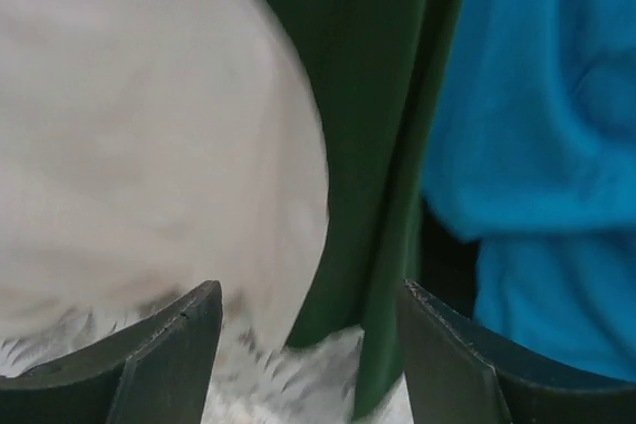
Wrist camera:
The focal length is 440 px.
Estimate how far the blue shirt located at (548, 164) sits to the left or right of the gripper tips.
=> 15.8 centimetres right
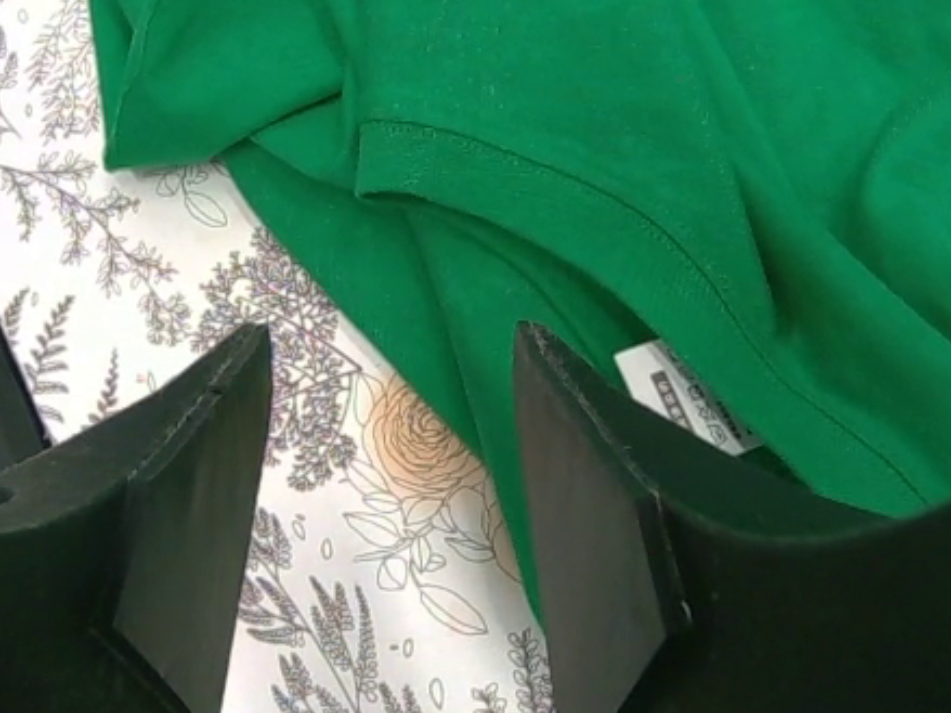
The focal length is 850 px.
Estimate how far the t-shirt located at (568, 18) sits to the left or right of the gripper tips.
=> 4.5 centimetres right
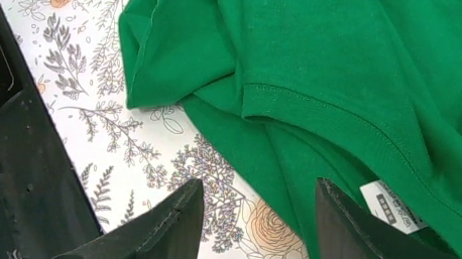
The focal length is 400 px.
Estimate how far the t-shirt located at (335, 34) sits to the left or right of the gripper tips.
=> 4.3 centimetres right
